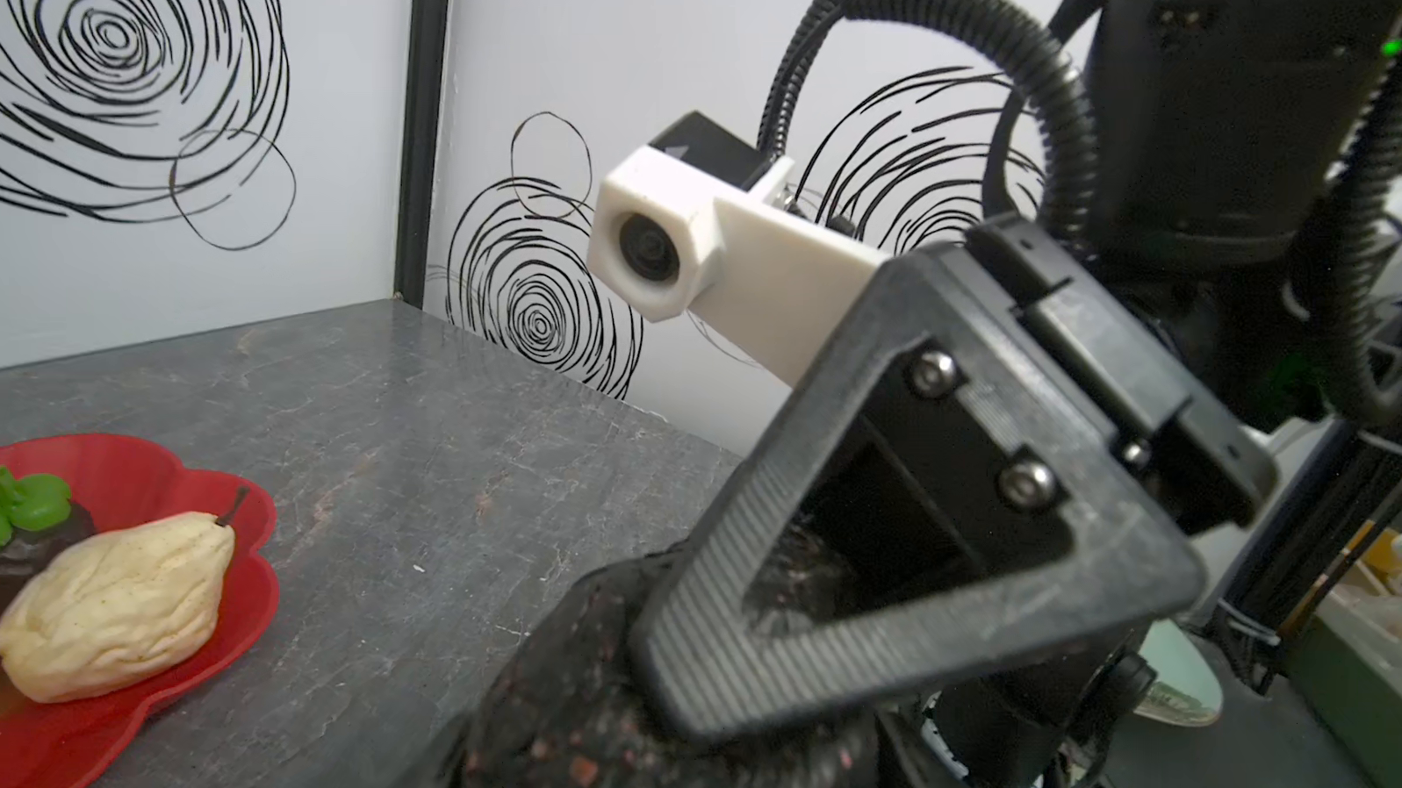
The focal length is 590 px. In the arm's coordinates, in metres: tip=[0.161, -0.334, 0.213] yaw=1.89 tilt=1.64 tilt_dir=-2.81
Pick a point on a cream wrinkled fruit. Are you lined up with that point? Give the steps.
Cream wrinkled fruit: at (113, 616)
Spot straight below the gripper: (673, 741)
Offset right in the picture ≈ -0.208 m
Offset up in the picture ≈ 0.135 m
Picture right, in the arm's axes = (cos(yaw), sin(yaw)) = (cos(1.89), sin(1.89)) = (-0.314, 0.949)
Picture up, in the arm's axes = (-sin(yaw), cos(yaw)) = (-0.949, -0.314)
Move = offset right × picture right + offset up × picture up = -0.208 × (-0.314, 0.949) + 0.135 × (-0.949, -0.314) = (-0.063, -0.240) m
Goal = tip + move = (0.161, -0.334) + (-0.063, -0.240) = (0.098, -0.574) m
Distance to move = √((-0.063)² + (-0.240)²) = 0.248 m
Lined up (within 0.02 m)? 0.248 ≥ 0.02, so no
